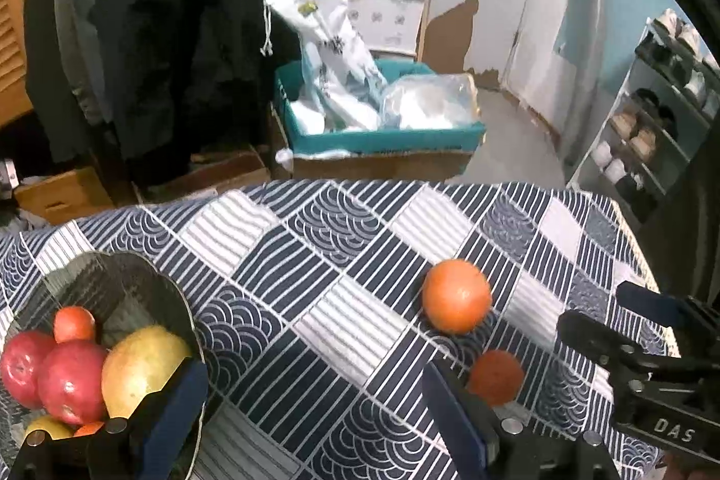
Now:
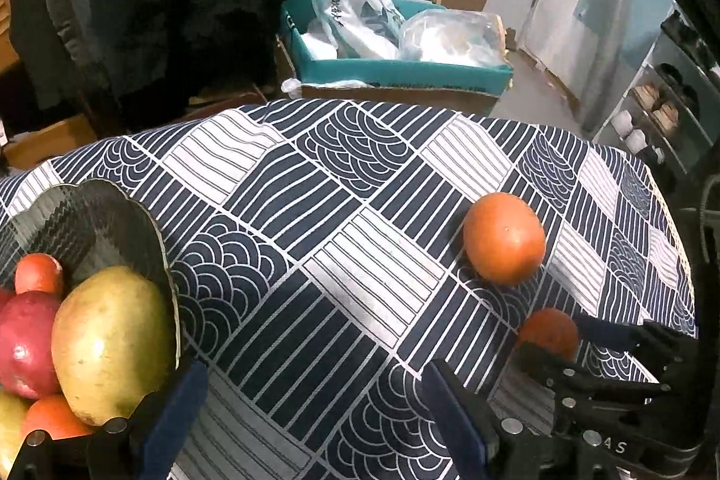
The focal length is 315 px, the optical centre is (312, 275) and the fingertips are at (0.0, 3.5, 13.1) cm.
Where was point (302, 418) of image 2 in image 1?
[293, 437]
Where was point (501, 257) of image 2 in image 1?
[454, 312]
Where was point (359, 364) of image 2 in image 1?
[336, 399]
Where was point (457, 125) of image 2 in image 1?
[423, 197]
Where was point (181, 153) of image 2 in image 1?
[195, 229]
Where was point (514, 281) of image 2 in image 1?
[468, 329]
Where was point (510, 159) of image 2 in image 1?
[471, 221]
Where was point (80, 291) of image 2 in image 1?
[128, 343]
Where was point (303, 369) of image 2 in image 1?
[293, 402]
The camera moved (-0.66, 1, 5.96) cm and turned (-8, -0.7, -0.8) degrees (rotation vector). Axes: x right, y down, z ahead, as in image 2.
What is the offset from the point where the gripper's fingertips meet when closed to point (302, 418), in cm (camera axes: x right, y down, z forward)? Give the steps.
In image 1: (293, 437)
Lens distortion: too large to triangulate
Depth by eye ≈ 14.4 cm
Right of the camera ≈ -0.5 cm
Down from the camera ≈ 7.1 cm
From the fingertips = (right, down, depth) − fingertips = (-0.5, 7.1, 14.4) − (0.0, 3.5, 13.1) = (-0.5, 3.6, 1.3) cm
Is that point where the fingertips would close? no
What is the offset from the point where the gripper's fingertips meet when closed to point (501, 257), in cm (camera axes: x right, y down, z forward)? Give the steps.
In image 1: (454, 312)
Lens distortion: too large to triangulate
Depth by eye ≈ 16.5 cm
Right of the camera ≈ 11.4 cm
Down from the camera ≈ -1.0 cm
From the fingertips = (right, down, depth) − fingertips = (11.4, -1.0, 16.5) − (0.0, 3.5, 13.1) = (11.4, -4.5, 3.4) cm
Is that point where the fingertips would close? no
